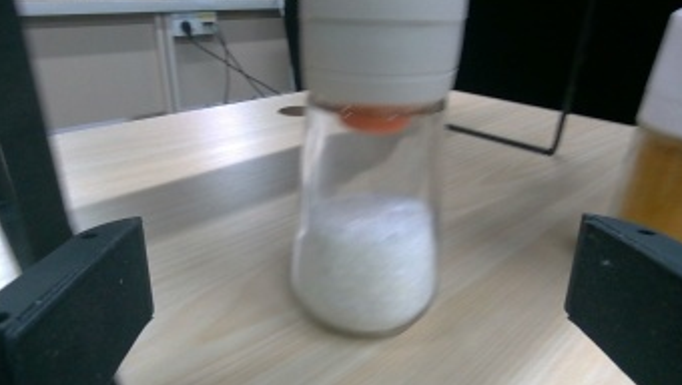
**What is the distance between the camera and the point at (474, 197)?**
0.329 metres

**What is the distance between the camera and the point at (119, 159)?**
0.363 metres

**What is the distance between the camera and the point at (191, 205)?**
0.298 metres

**What is the distance between the camera and the point at (380, 303)?**
0.186 metres

**What is the distance between the camera and the point at (450, 271)?**
0.241 metres

